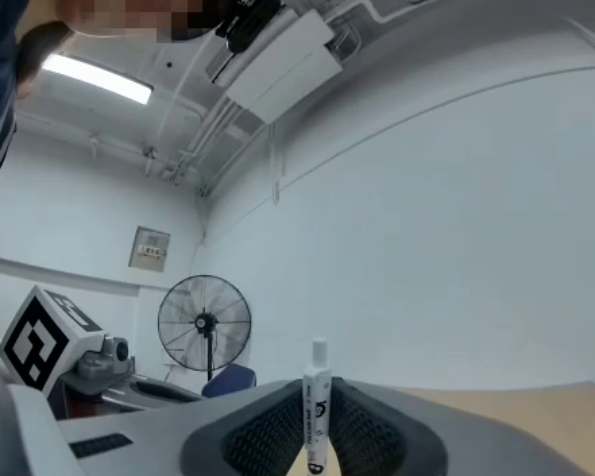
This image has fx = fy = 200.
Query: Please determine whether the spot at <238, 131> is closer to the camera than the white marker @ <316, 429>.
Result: No.
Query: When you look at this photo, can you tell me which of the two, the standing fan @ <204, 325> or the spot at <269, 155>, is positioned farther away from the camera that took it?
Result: The farther one is the spot at <269, 155>.
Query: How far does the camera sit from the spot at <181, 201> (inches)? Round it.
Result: Close to 111 in.
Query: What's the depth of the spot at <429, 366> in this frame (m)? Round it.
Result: Around 0.57 m.
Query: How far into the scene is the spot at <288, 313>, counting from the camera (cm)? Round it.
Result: Roughly 120 cm.
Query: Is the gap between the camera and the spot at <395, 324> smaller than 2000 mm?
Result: Yes.
